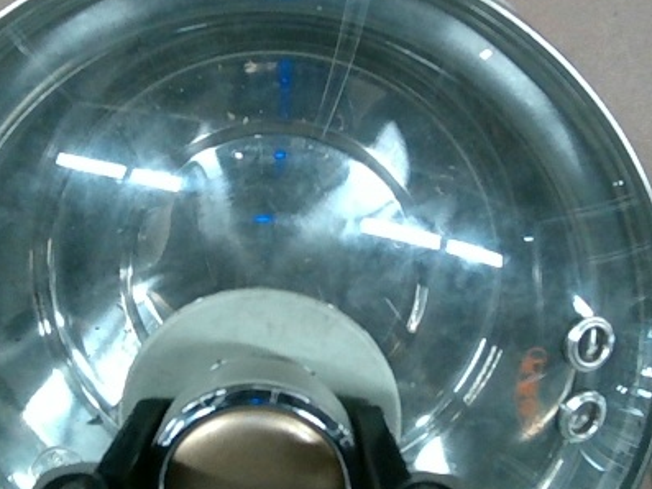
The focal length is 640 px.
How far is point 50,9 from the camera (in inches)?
6.23

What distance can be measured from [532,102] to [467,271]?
5.3 cm

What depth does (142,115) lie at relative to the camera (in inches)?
7.35

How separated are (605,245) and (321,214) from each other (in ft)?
0.268

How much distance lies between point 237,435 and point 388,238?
0.084 m

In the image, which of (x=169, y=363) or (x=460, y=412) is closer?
(x=169, y=363)

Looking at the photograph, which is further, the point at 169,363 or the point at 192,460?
the point at 169,363

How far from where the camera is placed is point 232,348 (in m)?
0.155

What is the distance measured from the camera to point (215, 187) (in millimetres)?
194

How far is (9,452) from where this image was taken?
198 mm

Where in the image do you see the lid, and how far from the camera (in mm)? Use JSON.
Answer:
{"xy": [263, 181], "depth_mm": 192}

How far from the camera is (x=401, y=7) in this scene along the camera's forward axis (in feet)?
0.550

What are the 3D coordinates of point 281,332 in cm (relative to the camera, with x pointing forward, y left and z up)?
(15.6, 1.1, -2.1)

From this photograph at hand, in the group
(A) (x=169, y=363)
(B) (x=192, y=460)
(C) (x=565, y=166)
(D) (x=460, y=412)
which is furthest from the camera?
(D) (x=460, y=412)

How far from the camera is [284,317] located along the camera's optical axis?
0.513ft

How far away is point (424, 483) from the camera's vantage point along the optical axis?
0.121m

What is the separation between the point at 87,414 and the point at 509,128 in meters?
0.156

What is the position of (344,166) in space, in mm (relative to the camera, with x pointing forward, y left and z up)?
(191, -5, 23)
